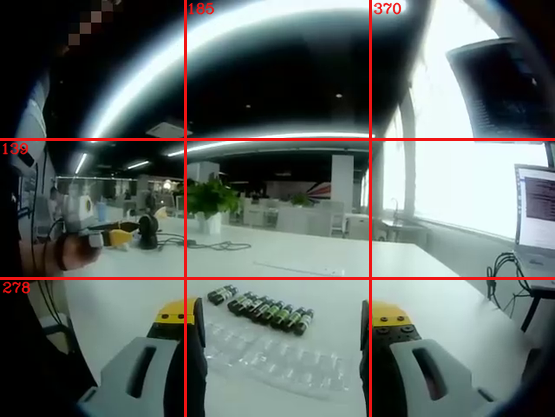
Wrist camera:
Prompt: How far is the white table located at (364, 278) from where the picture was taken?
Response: Somewhere near 1.6 feet.

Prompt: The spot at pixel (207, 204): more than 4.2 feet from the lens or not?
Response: no

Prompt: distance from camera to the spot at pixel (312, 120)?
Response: The camera is 11.6 feet from the spot at pixel (312, 120).

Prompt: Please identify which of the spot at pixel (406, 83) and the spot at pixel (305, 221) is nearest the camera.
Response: The spot at pixel (305, 221) is nearer.

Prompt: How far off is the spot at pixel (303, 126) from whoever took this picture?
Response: Roughly 12.5 feet.

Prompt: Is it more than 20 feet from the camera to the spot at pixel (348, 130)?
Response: no

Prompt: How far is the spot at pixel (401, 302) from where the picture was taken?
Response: It's roughly 1.1 feet from the lens.

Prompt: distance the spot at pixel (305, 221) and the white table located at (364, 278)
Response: Somewhere around 3.1 feet.

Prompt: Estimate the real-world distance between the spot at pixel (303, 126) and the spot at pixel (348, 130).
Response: Best guess: 3.4 feet.

